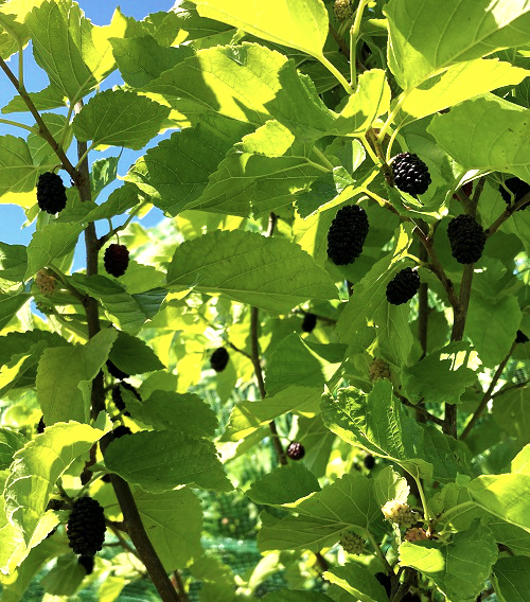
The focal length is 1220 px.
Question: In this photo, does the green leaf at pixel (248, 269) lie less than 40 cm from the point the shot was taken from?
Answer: No.

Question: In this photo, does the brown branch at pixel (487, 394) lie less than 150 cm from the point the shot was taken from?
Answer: Yes.

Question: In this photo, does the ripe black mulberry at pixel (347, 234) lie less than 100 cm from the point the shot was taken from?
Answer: Yes.

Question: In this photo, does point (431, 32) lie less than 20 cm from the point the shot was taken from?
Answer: No.

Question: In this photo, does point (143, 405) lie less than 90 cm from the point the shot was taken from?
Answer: Yes.

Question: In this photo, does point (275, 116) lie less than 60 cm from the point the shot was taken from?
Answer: Yes.

